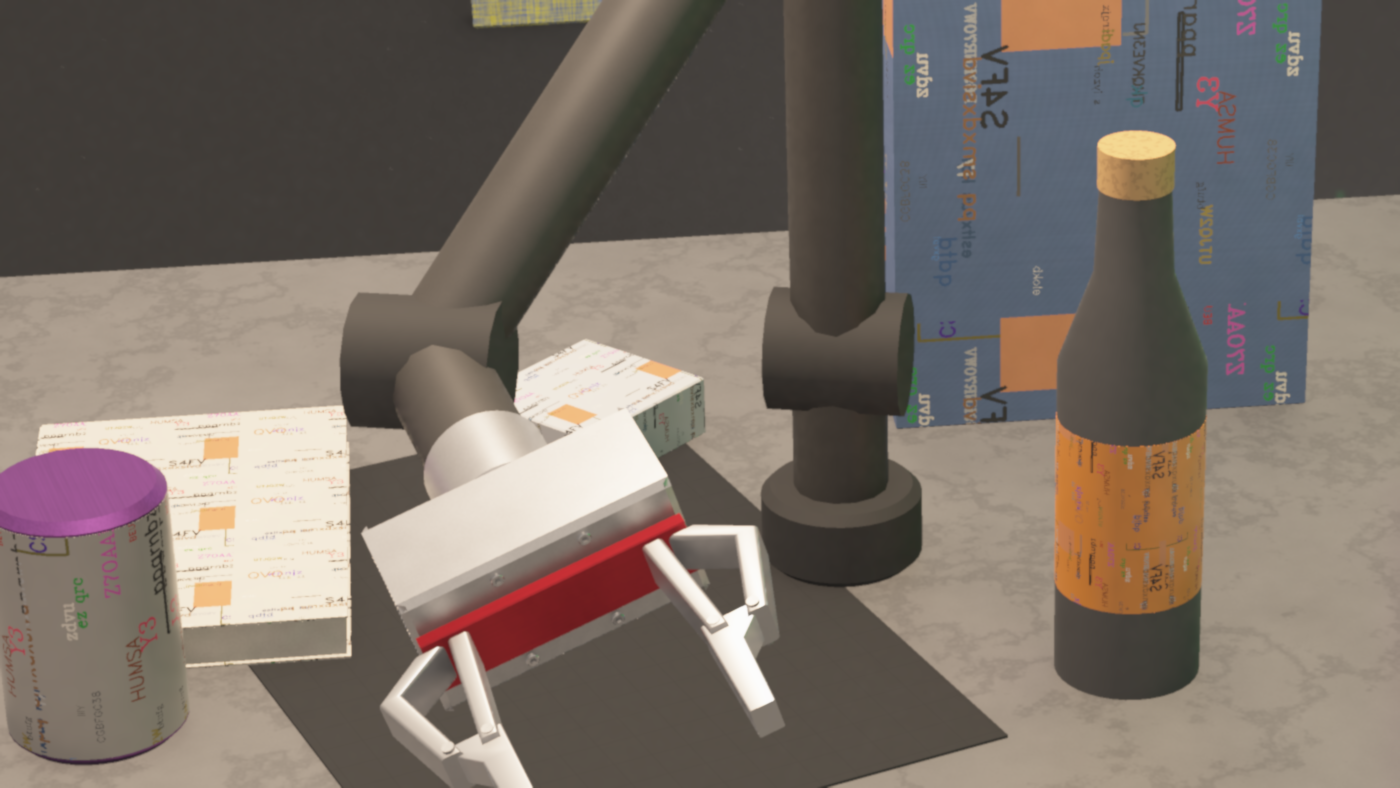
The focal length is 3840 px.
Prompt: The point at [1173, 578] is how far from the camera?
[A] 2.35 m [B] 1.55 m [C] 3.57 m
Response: B

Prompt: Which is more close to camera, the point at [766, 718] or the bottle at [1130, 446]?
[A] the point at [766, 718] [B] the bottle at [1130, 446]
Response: A

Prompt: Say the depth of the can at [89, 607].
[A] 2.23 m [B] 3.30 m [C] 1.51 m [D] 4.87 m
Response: C

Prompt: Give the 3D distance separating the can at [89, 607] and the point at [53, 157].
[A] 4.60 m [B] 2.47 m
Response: B

